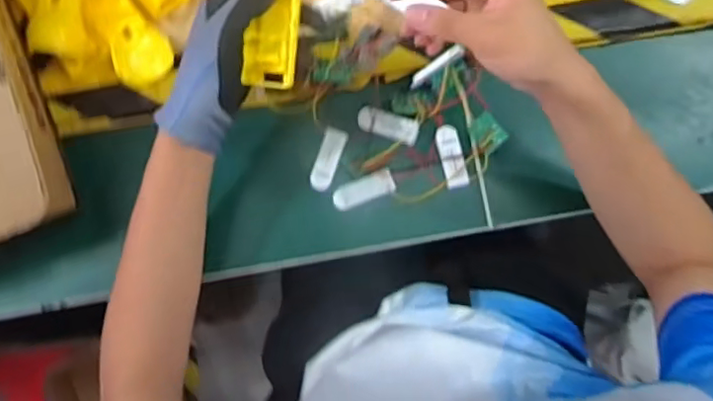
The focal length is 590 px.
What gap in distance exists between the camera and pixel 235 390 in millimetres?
1203

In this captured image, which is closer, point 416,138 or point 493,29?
point 493,29

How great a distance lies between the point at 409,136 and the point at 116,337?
30.9 centimetres

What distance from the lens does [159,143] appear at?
17.94 inches

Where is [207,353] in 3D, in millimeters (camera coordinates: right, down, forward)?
(-309, 317, 1220)

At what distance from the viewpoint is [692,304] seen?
424 mm

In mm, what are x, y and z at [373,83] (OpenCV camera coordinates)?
(16, -112, 560)

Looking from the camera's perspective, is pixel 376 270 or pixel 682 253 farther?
pixel 376 270

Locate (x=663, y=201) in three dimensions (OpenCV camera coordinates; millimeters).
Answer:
(244, 1, 468)

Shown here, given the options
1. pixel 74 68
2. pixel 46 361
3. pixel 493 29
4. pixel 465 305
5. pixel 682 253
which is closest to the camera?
pixel 493 29

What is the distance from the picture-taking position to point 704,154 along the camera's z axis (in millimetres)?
574

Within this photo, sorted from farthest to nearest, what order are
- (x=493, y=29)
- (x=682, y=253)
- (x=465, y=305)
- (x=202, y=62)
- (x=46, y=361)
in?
(x=46, y=361) → (x=465, y=305) → (x=682, y=253) → (x=202, y=62) → (x=493, y=29)

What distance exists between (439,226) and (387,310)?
10.8 centimetres

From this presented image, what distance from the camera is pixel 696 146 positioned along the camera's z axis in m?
0.576

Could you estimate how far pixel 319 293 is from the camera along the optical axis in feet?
2.071

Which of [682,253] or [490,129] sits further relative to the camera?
[490,129]

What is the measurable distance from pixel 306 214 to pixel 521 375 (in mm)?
254

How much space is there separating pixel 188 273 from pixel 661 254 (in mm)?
392

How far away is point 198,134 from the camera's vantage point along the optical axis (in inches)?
18.10

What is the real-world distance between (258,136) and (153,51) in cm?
12.3

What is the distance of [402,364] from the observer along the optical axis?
529 millimetres

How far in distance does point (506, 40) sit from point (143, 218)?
0.995 feet

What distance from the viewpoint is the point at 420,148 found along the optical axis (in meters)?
0.562
